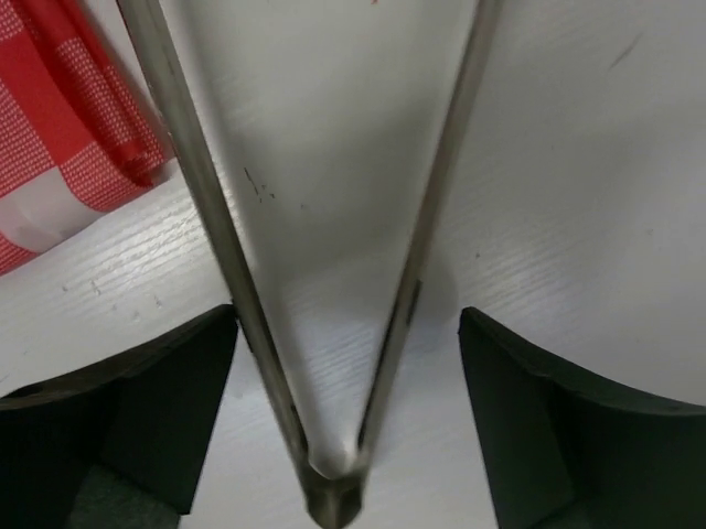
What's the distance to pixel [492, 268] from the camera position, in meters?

roughly 0.151 m

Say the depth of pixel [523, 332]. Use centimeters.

roughly 15.9 cm

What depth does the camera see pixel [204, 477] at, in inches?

roughly 7.1 in

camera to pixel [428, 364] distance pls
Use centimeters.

roughly 16.3 cm

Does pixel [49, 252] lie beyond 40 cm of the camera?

no

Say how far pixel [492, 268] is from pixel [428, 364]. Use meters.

roughly 0.043 m

